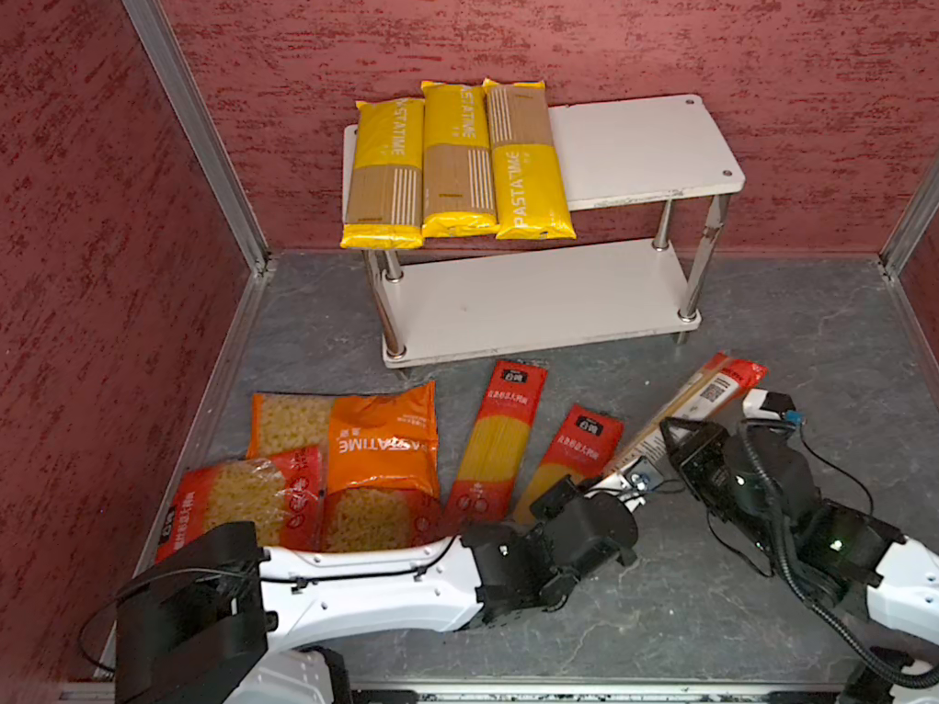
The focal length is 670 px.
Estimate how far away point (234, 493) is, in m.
0.887
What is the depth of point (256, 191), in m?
1.165
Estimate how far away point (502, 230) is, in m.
0.755
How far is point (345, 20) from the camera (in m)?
0.920
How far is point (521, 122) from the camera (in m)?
0.864
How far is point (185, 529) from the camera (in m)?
0.848
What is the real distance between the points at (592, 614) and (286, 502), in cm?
41.7
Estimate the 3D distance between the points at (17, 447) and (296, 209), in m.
0.587
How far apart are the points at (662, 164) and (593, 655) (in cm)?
61.7
